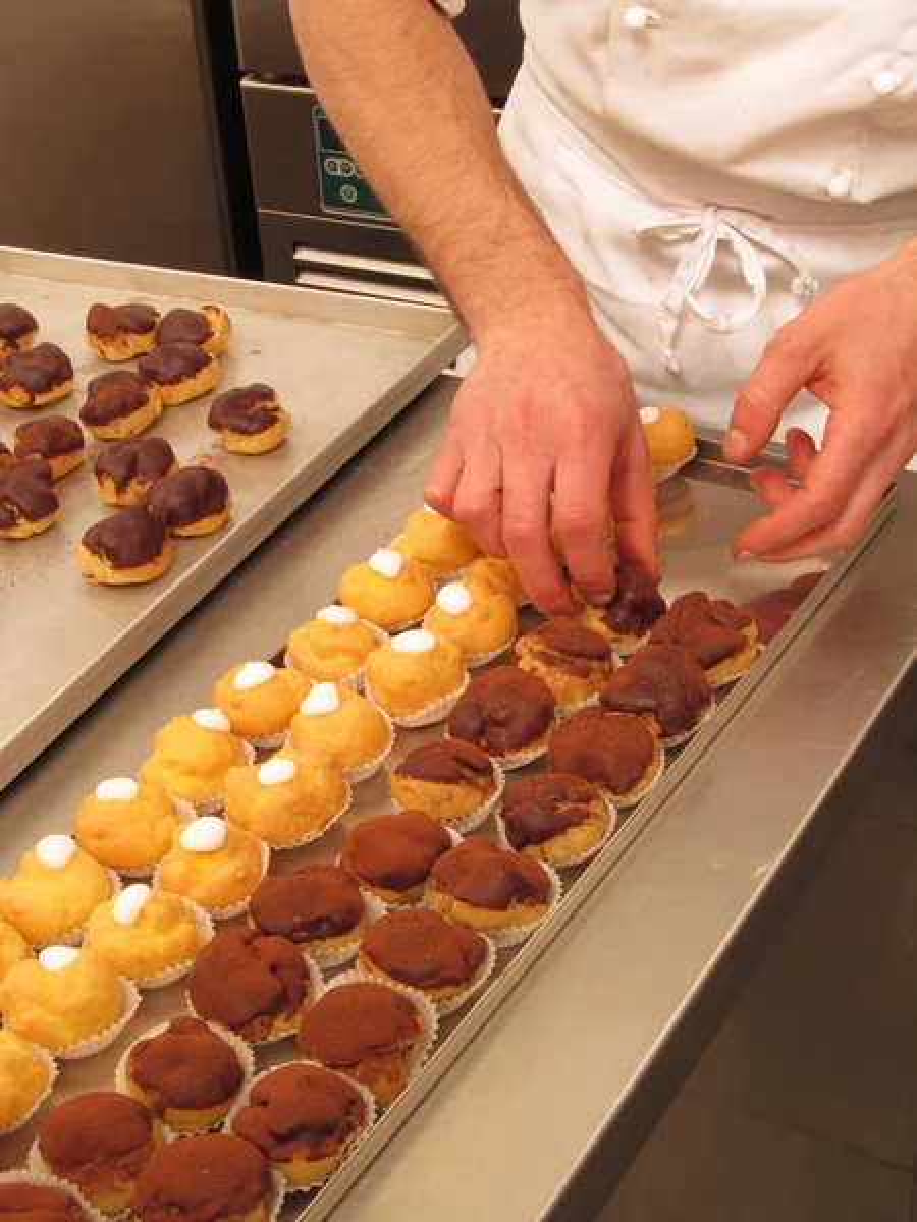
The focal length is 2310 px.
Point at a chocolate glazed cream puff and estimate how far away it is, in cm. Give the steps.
Position in the image: (249, 420)
Edges: (210, 412), (288, 426)
Apparent size = √((288 - 210)² + (426 - 412)²) = 79 px
Physical size ≈ 4.1 cm
Distance from the camera = focal length · physical size / apparent size = 2310 · 4.1 / 79 = 119.9 cm
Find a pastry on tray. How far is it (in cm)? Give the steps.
Position in the image: (125, 548)
Edges: (78, 563), (168, 536)
Apparent size = √((168 - 78)² + (563 - 536)²) = 94 px
Physical size ≈ 4.5 cm
Distance from the camera = focal length · physical size / apparent size = 2310 · 4.5 / 94 = 110.6 cm
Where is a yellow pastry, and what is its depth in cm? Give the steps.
Position in the image: (286, 797)
Edges: (227, 807), (347, 787)
Apparent size = √((347 - 227)² + (807 - 787)²) = 122 px
Physical size ≈ 5.1 cm
Distance from the camera = focal length · physical size / apparent size = 2310 · 5.1 / 122 = 96.6 cm
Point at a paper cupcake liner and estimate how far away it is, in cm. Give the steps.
Position in the image: (349, 1149)
Edges: (231, 1108), (371, 1129)
Apparent size = √((371 - 231)² + (1129 - 1108)²) = 142 px
Physical size ≈ 5.3 cm
Distance from the camera = focal length · physical size / apparent size = 2310 · 5.3 / 142 = 86.2 cm
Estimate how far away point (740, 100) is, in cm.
113.2
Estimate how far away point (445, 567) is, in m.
1.113
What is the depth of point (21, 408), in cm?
129.1
